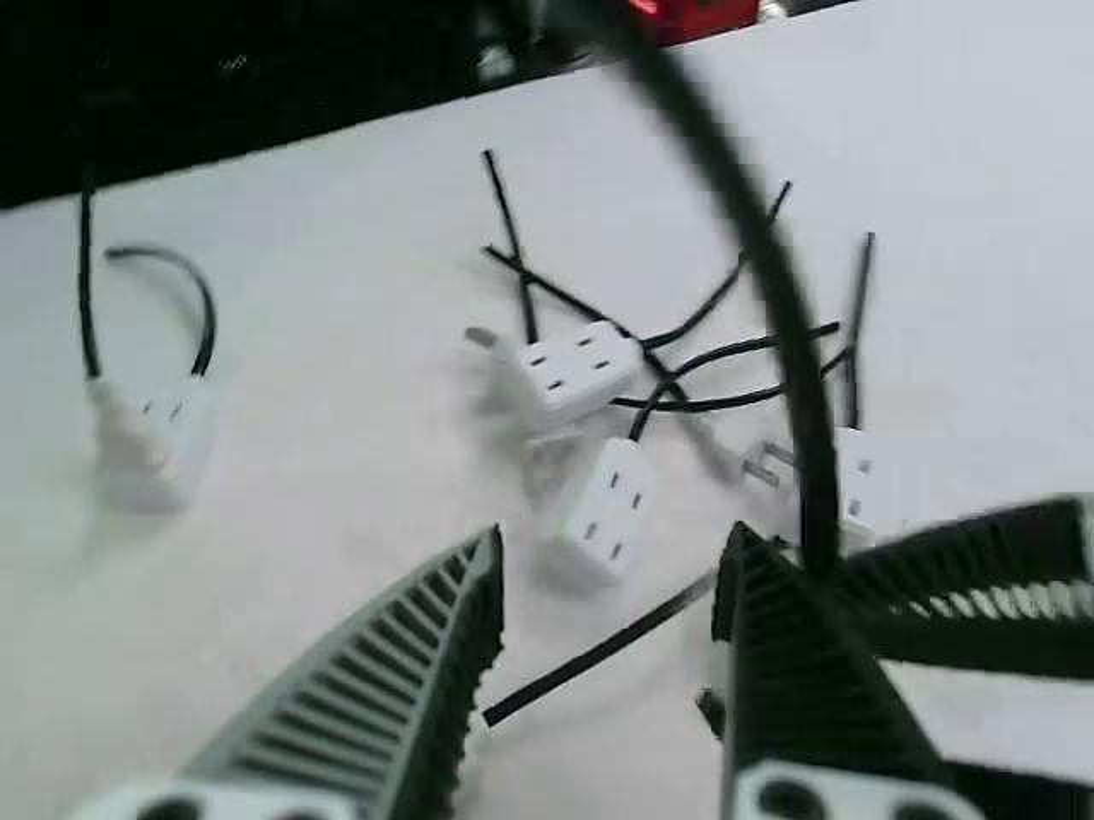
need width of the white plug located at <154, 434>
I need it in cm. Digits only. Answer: 4.2
